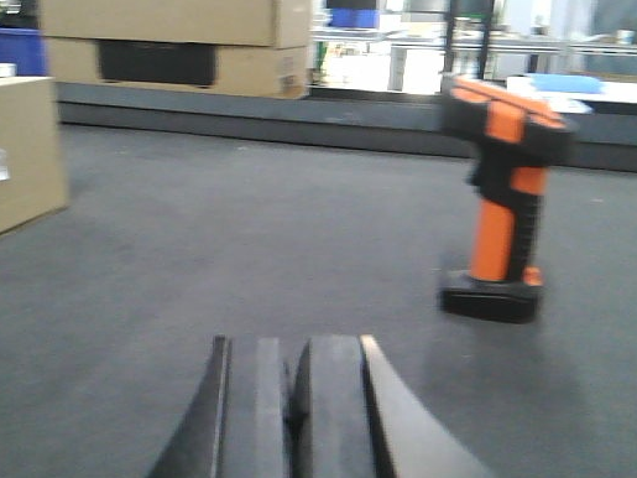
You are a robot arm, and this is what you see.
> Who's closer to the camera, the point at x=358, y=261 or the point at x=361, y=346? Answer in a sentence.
From the camera's viewpoint, the closer of the point at x=358, y=261 and the point at x=361, y=346 is the point at x=361, y=346.
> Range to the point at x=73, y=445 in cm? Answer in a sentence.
The distance between the lens and the point at x=73, y=445 is 34.9 cm.
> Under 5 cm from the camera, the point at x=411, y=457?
no
